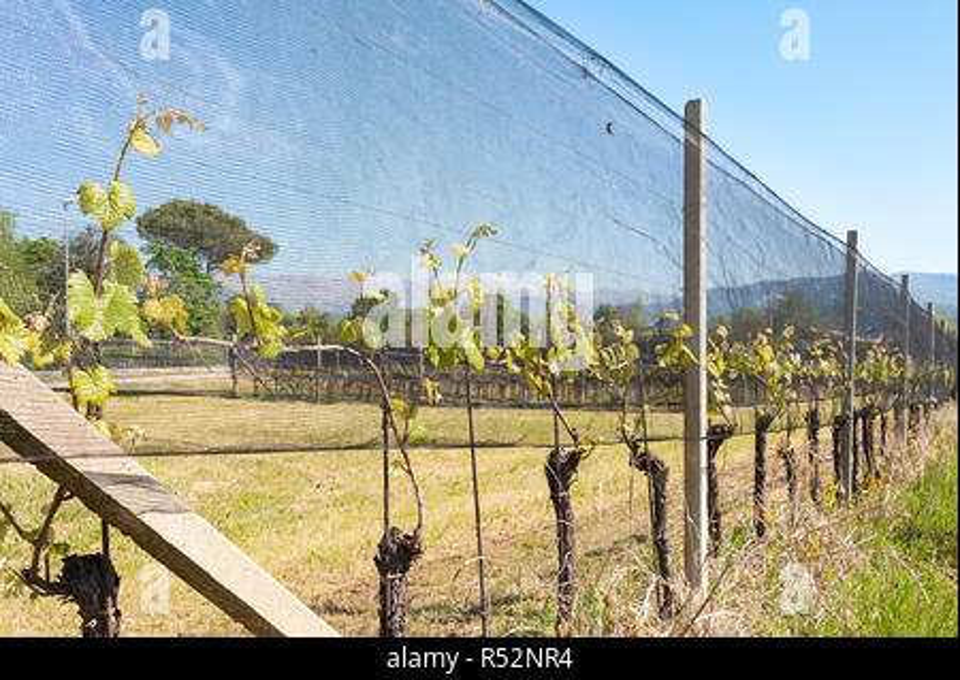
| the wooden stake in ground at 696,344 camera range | 3.6m |
